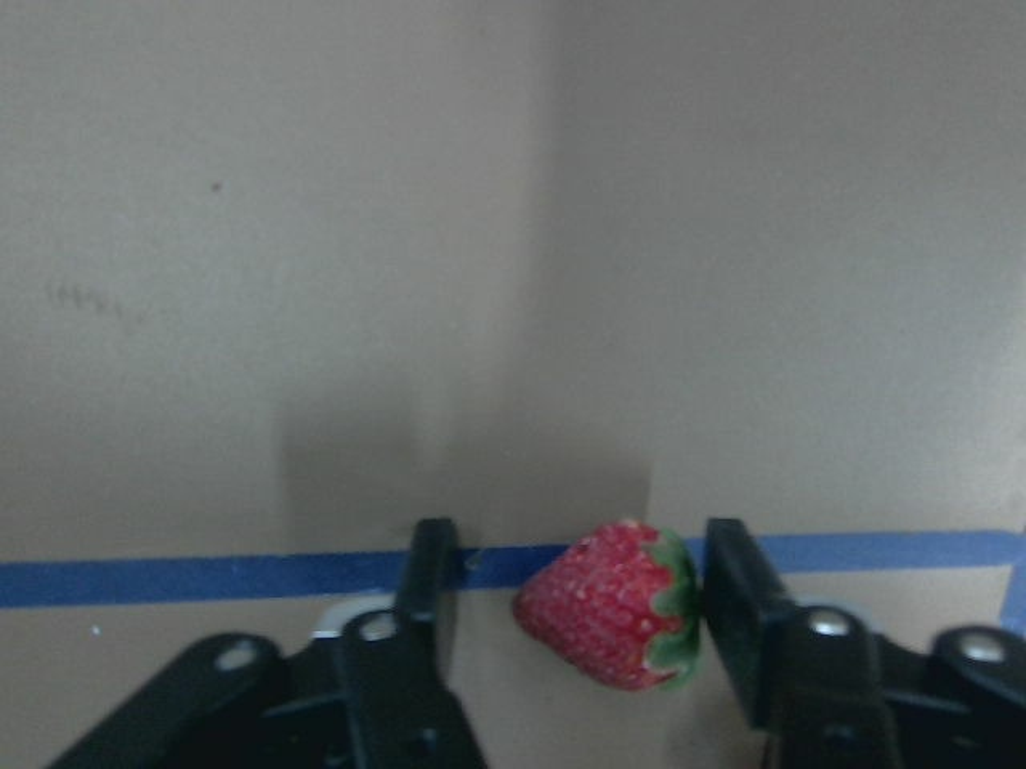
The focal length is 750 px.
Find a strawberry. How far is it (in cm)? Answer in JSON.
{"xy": [614, 604], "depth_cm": 13.4}
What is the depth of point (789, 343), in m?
0.15
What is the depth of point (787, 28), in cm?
13.4
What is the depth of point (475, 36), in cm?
12.5
